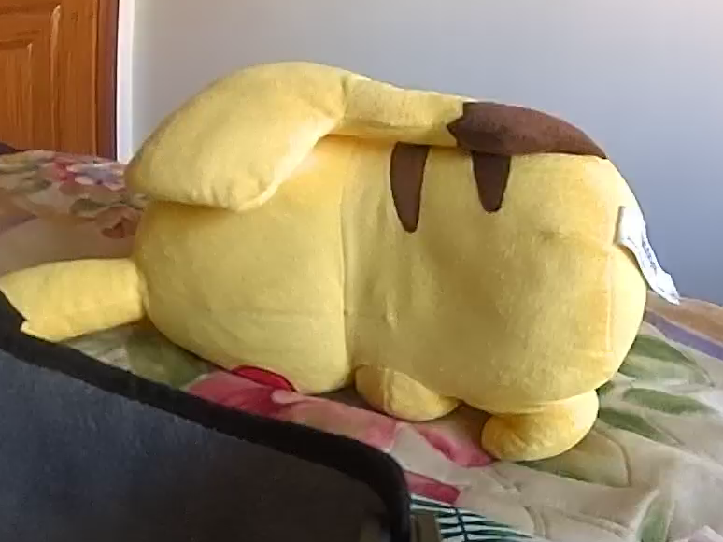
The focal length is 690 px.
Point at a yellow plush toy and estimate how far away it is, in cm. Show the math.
Location: (434, 251)
Edge pixels: (307, 392), (387, 85)
Size in the image = √((387 − 307)² + (392 − 85)²) = 317 px
Real size ≈ 21.6 cm
Depth = focal length × real size / size in the image = 690 × 21.6 / 317 = 47.0 cm
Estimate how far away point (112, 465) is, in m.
0.179
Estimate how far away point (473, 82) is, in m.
1.356
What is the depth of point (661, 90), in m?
1.210
